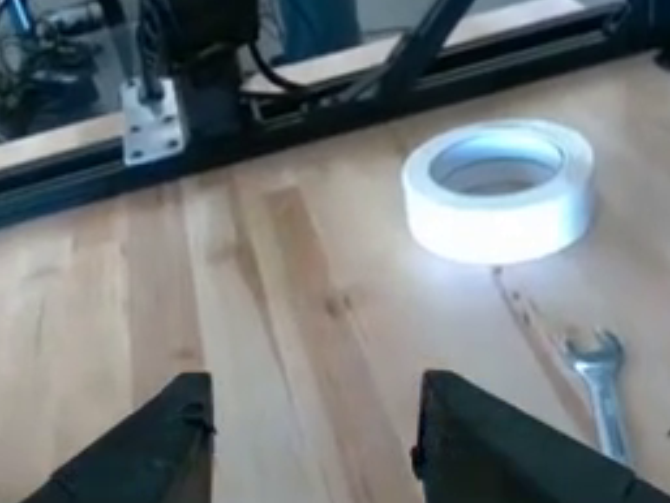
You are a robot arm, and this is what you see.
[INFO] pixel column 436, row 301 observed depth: 49cm
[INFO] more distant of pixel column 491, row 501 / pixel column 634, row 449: pixel column 634, row 449
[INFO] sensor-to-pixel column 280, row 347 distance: 48cm
